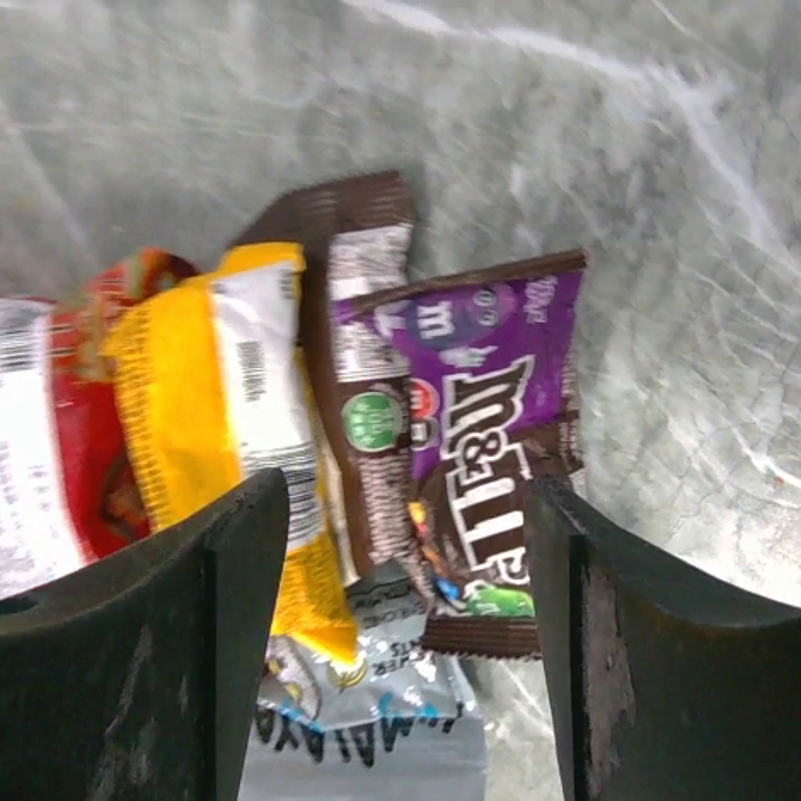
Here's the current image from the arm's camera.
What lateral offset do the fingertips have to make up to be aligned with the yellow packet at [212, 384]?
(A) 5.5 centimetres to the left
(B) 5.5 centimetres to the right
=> A
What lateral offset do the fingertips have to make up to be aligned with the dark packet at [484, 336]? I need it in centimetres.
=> 1.5 centimetres to the right.
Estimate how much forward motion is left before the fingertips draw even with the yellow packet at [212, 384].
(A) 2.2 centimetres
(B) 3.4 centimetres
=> B
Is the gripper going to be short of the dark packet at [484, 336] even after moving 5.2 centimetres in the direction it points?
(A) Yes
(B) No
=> B
